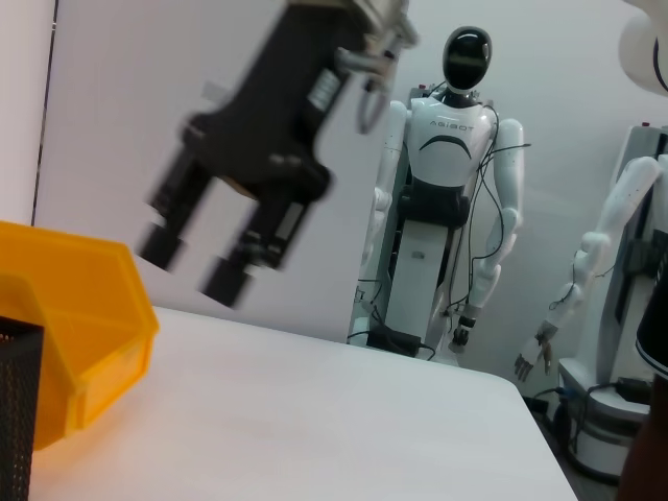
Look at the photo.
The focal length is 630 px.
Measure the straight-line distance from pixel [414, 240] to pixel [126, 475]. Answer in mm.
2137
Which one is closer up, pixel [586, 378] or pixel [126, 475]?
pixel [126, 475]
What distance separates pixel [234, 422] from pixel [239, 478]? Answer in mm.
82
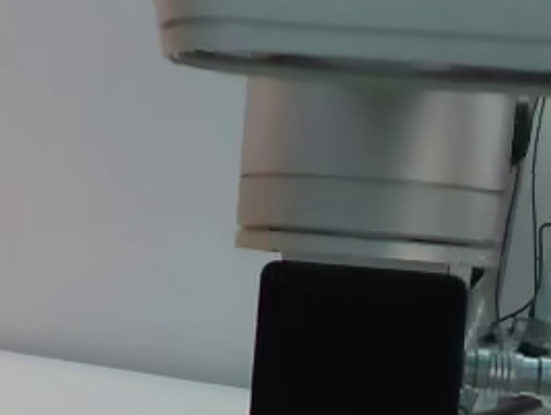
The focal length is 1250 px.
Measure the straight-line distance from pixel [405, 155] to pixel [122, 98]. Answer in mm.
563
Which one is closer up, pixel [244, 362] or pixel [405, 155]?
pixel [405, 155]
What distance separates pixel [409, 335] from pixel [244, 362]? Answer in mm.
571
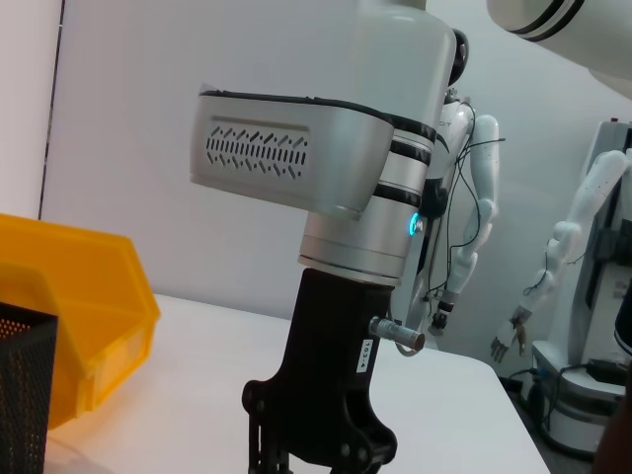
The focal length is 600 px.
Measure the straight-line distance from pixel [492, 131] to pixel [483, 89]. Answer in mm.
567
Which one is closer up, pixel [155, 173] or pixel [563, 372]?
pixel [155, 173]
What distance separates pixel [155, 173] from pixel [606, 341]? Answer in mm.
2268
